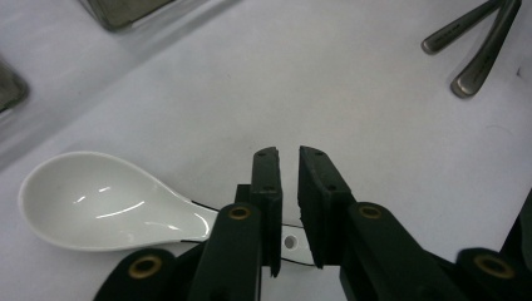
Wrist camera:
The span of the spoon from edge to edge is 0.041 m.
